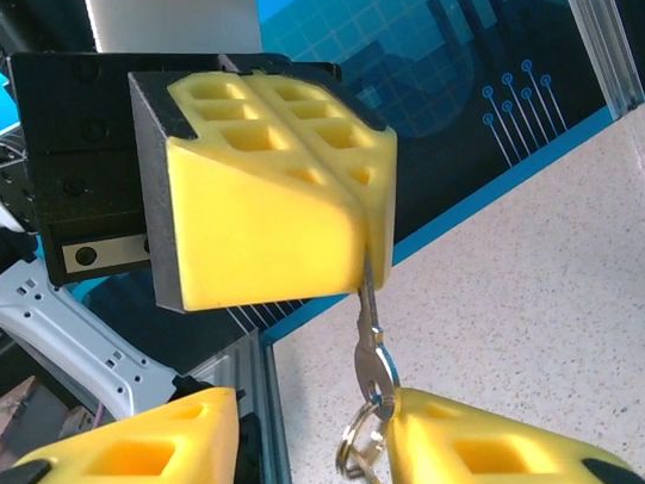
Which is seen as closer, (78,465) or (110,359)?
(78,465)

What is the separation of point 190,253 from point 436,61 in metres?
0.738

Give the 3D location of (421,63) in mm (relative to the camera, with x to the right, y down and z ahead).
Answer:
(154, -279, 730)

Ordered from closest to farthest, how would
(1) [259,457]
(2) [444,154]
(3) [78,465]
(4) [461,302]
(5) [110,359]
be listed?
(3) [78,465]
(5) [110,359]
(1) [259,457]
(4) [461,302]
(2) [444,154]

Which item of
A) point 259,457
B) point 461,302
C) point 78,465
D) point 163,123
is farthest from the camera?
point 461,302

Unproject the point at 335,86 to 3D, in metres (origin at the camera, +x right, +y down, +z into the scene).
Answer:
(0.003, -0.041, 0.121)

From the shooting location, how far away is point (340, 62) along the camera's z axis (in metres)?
0.710

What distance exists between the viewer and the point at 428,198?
0.805 m

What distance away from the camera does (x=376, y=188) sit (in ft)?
0.279

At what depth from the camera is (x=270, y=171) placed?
81 millimetres

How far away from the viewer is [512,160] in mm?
808

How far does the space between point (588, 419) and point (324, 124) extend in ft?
1.278

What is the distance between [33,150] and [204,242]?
0.216 feet

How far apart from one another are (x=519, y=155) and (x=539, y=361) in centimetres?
46.2

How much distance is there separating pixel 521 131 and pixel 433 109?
16.4cm

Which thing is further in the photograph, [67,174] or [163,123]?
[67,174]

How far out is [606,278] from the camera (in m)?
0.487

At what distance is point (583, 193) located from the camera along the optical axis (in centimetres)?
62.3

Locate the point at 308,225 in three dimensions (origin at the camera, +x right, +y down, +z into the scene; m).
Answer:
(-0.002, -0.003, 0.077)

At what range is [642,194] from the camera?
56.1 centimetres

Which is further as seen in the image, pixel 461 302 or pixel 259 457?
pixel 461 302

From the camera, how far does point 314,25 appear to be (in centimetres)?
68.8

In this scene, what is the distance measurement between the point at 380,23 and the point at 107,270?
674mm
